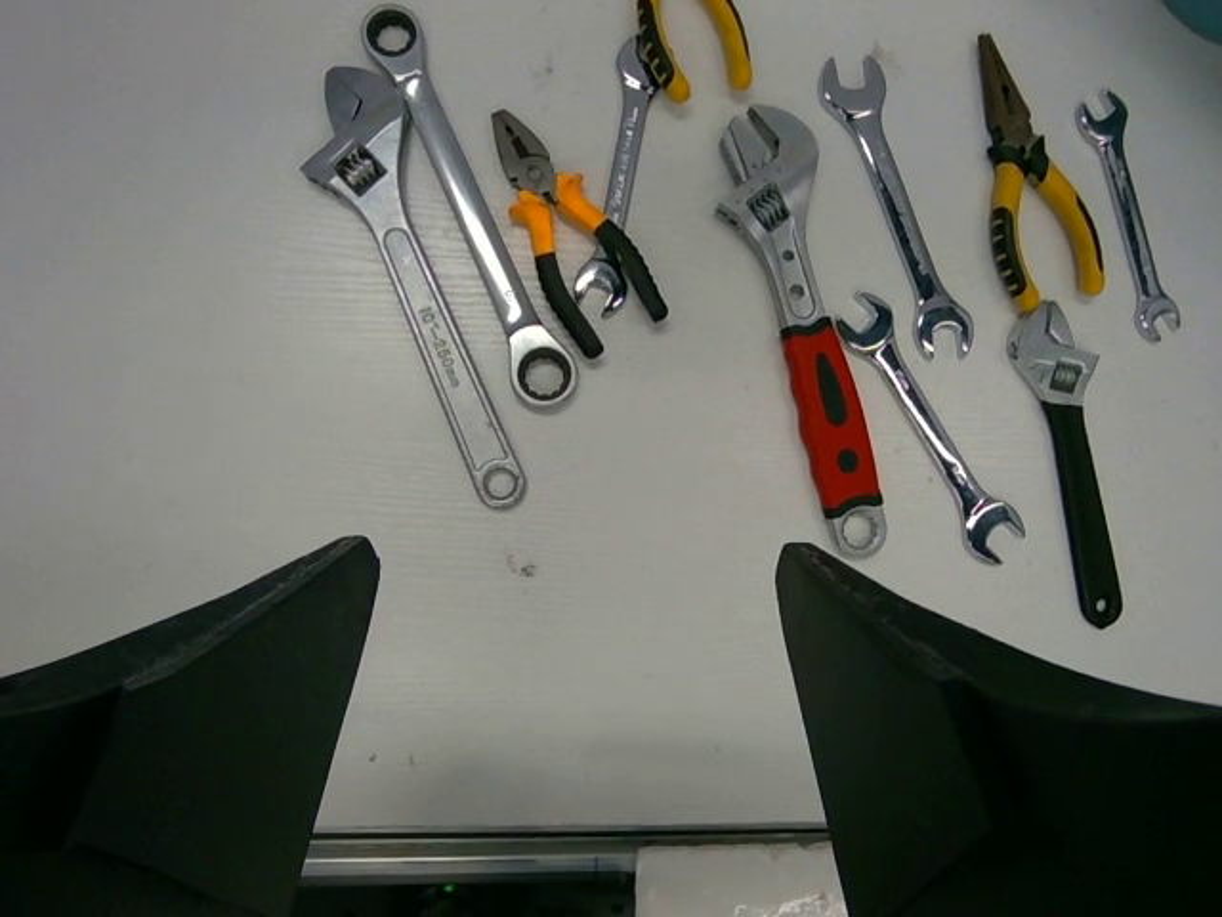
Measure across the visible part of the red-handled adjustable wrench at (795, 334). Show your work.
Physical size ~ 23.7 cm
Edges: (753, 105), (831, 530)
Apparent size = sqrt((831 - 753)**2 + (530 - 105)**2) = 432 px
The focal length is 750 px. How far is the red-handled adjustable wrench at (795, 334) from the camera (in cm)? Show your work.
Depth = focal length * physical size / apparent size = 750 * 23.7 / 432 = 41.1 cm
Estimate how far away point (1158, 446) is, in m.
0.43
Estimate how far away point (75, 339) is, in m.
0.38
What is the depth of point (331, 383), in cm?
39.1
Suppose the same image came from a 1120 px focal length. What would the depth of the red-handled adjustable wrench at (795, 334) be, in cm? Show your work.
Depth = focal length * physical size / apparent size = 1120 * 23.7 / 432 = 61.4 cm
